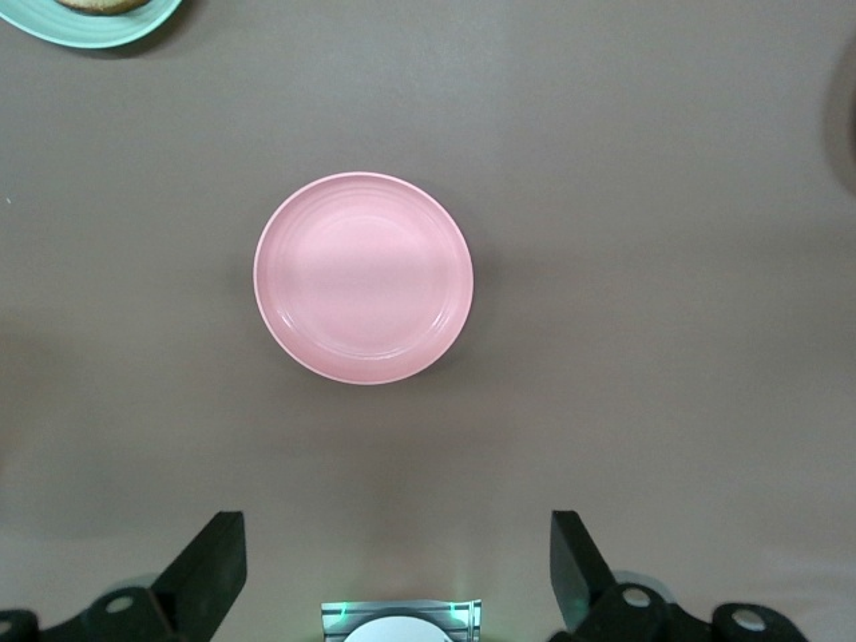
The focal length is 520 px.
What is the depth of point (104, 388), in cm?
51.4
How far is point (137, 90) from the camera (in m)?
0.429
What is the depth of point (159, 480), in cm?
55.2
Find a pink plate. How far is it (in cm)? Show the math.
Location: (364, 270)
Edges: (254, 278), (472, 278)
Span in the image = 472 − 254 = 218 px
Real span ≈ 19.6 cm
Depth = focal length × real span / span in the image = 520 × 19.6 / 218 = 46.8 cm
